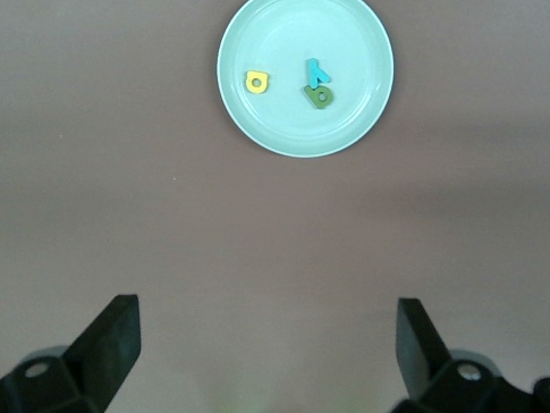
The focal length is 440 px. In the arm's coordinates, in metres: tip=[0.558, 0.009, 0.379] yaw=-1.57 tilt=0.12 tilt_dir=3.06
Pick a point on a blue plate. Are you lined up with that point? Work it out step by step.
Blue plate: at (296, 22)
Where the gripper would land: (291, 125)
Offset right in the image ≈ 0.008 m
Offset up in the image ≈ 0.119 m
Image right, in the arm's axes = (cos(yaw), sin(yaw)) = (cos(-1.57), sin(-1.57)) = (0.001, -1.000)
Image up, in the arm's axes = (-sin(yaw), cos(yaw)) = (1.000, 0.001)
Move = offset right × image right + offset up × image up = 0.008 × (0.001, -1.000) + 0.119 × (1.000, 0.001) = (0.119, -0.008) m
Target = tip + move = (0.558, 0.009) + (0.119, -0.008) = (0.677, 0.001) m
Length of the move = √(0.119² + (-0.008)²) = 0.119 m
Lined up (within 0.02 m)? 0.119 ≥ 0.02, so no
